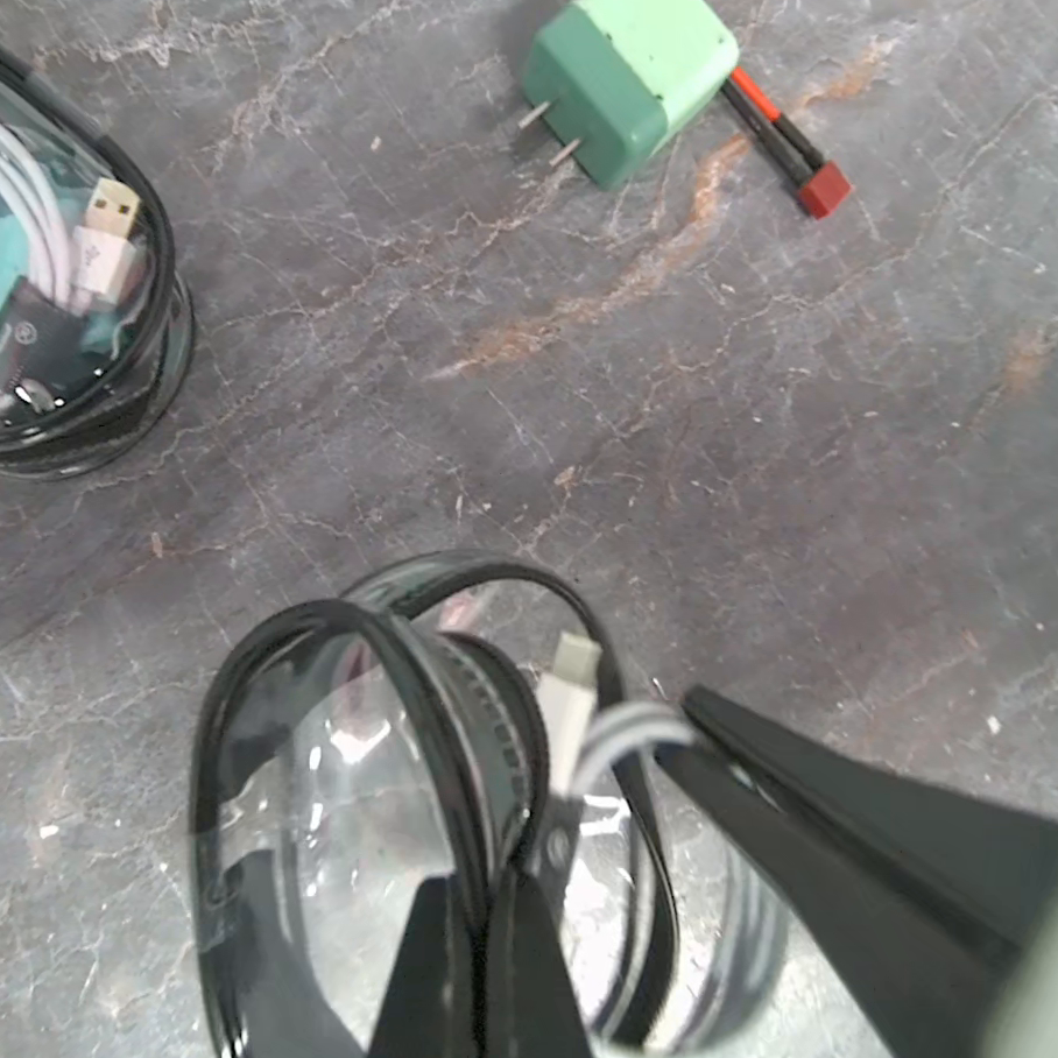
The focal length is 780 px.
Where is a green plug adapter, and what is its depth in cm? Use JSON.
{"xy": [636, 55], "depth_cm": 21.0}
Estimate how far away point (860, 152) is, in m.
0.247
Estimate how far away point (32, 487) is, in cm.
20.3
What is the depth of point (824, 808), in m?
0.124
